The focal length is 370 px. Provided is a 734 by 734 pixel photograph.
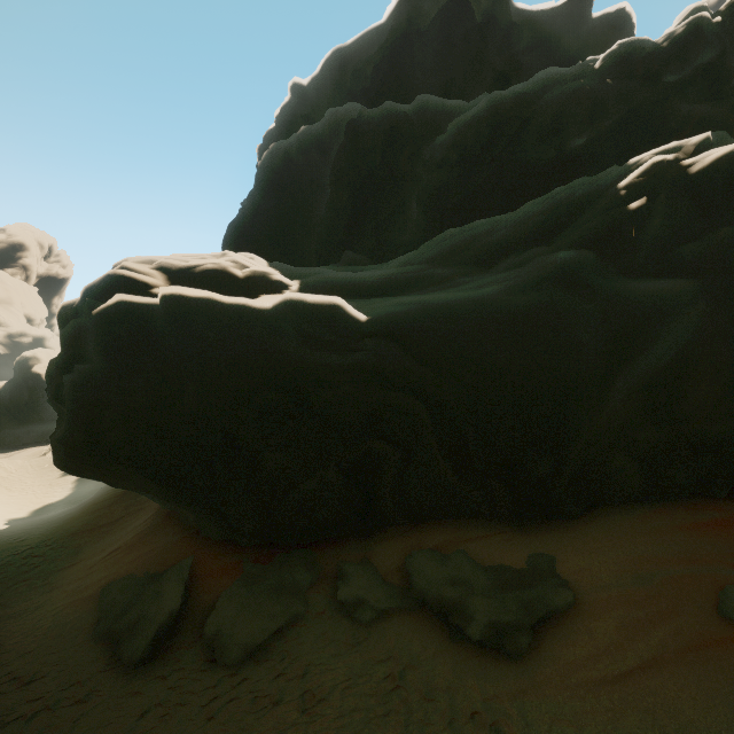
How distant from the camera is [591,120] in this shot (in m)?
16.9

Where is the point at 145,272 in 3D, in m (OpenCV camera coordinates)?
(-7.00, -2.98, 11.58)

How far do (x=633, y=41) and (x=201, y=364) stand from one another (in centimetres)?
2392

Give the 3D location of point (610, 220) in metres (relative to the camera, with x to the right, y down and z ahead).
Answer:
(6.55, -3.93, 9.87)

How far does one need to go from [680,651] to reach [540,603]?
218 cm

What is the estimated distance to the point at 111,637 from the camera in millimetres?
9172

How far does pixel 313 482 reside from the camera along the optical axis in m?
10.1

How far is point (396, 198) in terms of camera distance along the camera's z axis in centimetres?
2556

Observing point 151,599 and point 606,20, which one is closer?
point 151,599

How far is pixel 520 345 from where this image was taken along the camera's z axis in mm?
7809

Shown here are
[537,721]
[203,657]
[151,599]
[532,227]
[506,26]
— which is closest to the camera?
[537,721]

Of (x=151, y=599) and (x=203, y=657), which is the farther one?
(x=151, y=599)

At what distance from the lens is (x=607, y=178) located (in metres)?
11.7

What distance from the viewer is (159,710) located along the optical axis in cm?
726

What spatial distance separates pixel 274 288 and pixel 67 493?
2677 centimetres

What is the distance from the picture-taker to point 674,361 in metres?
9.10

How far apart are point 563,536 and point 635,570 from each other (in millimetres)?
1456

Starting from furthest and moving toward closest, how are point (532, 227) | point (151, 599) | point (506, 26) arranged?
point (506, 26), point (532, 227), point (151, 599)

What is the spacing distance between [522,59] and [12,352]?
97.6m

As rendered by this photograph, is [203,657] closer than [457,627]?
No

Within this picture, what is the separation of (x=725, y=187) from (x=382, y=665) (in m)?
14.5

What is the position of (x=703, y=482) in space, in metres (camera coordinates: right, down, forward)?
(8.10, 2.77, 8.83)

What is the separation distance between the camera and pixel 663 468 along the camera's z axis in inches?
351
